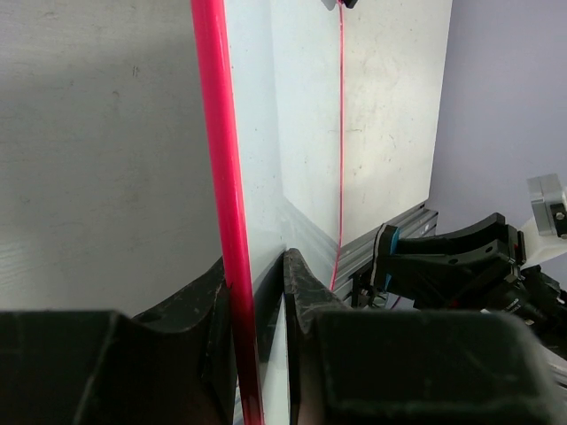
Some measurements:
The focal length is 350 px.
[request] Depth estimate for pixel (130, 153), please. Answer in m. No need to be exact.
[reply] About 0.22 meters from the camera.
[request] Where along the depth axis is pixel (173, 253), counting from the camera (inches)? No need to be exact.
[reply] 10 inches from the camera.
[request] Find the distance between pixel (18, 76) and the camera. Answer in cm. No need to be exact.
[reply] Roughly 17 centimeters.
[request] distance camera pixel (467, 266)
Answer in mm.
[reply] 322 millimeters or so.
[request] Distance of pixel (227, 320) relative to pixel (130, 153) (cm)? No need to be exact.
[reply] Best guess: 18 centimeters.
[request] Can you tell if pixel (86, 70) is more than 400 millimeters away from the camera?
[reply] Nope
